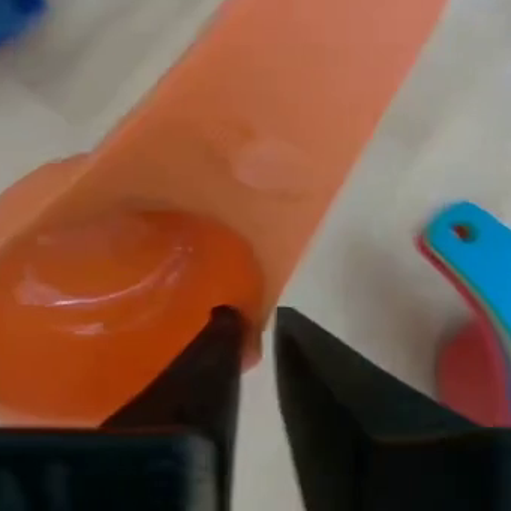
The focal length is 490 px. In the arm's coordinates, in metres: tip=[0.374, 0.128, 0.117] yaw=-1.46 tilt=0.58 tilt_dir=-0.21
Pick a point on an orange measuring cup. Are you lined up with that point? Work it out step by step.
Orange measuring cup: pixel (150, 231)
Going straight down, the gripper lands at: (177, 331)
Gap right in the image ~ -0.024 m
Gap up in the image ~ 0.021 m
Image right, in the arm's axes = (cos(yaw), sin(yaw)) = (cos(-1.46), sin(-1.46)) = (0.111, -0.994)
Image up, in the arm's axes = (-sin(yaw), cos(yaw)) = (0.994, 0.111)
Move = gap right * image right + gap up * image up = -0.024 * (0.111, -0.994) + 0.021 * (0.994, 0.111) = (0.018, 0.026) m
Target = tip + move = (0.374, 0.128) + (0.018, 0.026) = (0.392, 0.154) m
Length of the move = sqrt(0.018**2 + 0.026**2) = 0.032 m
Lined up (within 0.02 m)? 0.032 >= 0.02, so no
